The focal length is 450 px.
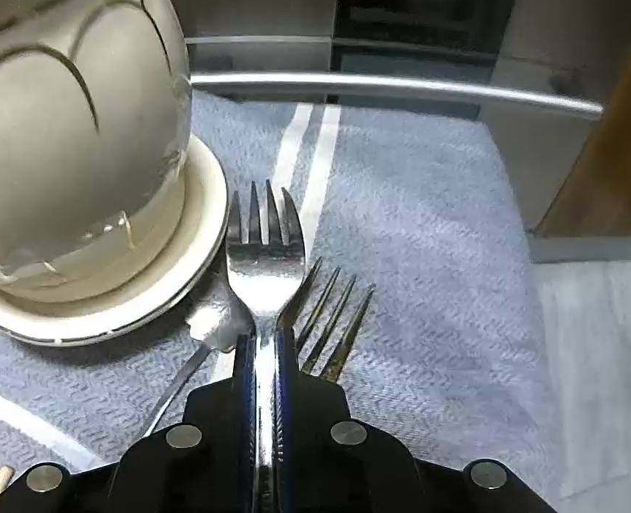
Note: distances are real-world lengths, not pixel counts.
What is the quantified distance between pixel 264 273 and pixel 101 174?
67 millimetres

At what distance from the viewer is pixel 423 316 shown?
0.151m

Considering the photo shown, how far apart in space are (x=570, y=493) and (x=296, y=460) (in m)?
0.723

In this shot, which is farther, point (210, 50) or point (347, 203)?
point (210, 50)

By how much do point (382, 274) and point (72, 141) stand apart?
0.112 metres

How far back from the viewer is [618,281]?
0.817 m

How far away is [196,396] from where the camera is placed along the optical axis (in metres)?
0.094

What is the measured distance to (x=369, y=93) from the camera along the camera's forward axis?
0.438m

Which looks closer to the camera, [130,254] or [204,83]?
[130,254]

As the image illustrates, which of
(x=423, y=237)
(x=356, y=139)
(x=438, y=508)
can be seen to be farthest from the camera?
(x=356, y=139)

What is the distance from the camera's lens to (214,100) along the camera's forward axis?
211mm

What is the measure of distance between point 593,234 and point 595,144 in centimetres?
25.5

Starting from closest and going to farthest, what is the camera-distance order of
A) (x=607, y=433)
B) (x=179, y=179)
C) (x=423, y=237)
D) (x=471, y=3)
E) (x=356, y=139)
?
1. (x=179, y=179)
2. (x=423, y=237)
3. (x=356, y=139)
4. (x=471, y=3)
5. (x=607, y=433)

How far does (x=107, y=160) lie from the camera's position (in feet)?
0.279

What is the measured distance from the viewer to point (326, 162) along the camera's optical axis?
19.1cm

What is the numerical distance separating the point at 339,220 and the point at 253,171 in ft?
0.137

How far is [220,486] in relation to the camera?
7.1 centimetres

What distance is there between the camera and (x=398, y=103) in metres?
0.470

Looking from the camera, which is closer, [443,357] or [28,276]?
[28,276]

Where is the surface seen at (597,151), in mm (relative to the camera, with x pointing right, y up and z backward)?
(431, 151, -574)

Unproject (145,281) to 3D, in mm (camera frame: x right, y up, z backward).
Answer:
(-49, -8, -124)

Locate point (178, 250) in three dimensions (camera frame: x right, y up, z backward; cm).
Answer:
(-4.1, 0.2, -13.1)
